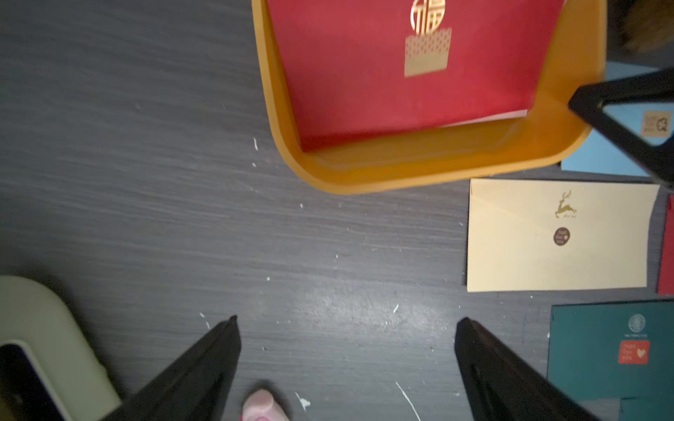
Distance from the fingertips to the cream envelope: 27.8 centimetres.
